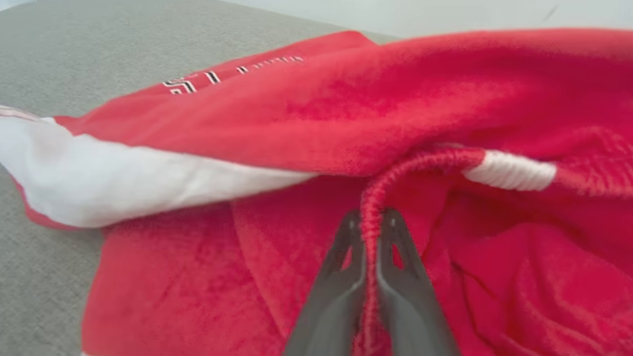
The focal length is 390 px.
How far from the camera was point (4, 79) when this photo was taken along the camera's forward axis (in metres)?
0.30

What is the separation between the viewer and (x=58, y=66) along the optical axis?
30.5 centimetres

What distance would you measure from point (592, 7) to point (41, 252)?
18.27 inches

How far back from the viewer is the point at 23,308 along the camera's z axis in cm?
15.0

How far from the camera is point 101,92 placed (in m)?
0.26

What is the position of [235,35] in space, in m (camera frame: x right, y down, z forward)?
(-0.060, -0.109, 0.325)

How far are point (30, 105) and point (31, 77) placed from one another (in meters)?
0.04

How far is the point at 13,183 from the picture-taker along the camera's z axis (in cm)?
20.4

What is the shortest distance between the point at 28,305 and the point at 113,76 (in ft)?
0.57

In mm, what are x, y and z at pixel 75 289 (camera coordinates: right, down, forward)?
(-86, 41, 151)

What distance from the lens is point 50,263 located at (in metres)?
0.16

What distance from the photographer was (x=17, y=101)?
267 millimetres

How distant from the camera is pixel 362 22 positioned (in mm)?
513

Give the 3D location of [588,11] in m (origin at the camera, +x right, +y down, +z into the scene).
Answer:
(0.268, -0.168, 0.355)

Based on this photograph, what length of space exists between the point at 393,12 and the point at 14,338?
0.47 metres

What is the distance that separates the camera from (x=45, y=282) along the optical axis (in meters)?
0.16
